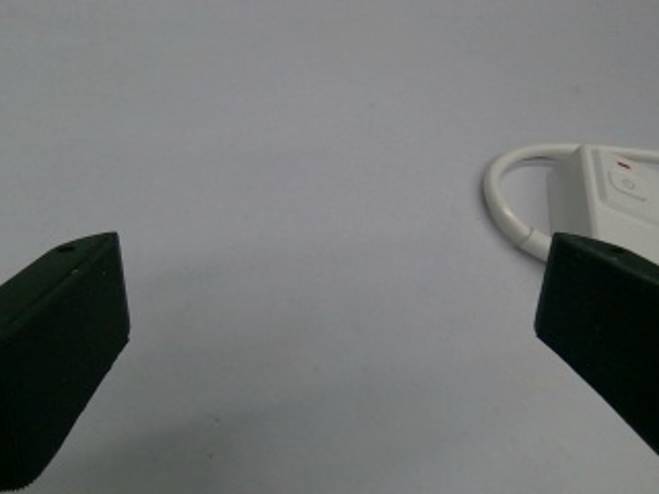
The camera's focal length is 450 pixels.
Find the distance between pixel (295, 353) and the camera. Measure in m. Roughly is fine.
Approximately 0.15 m

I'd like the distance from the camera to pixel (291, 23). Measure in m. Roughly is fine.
Approximately 0.25 m

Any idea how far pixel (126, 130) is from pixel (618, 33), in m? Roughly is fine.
Approximately 0.40 m

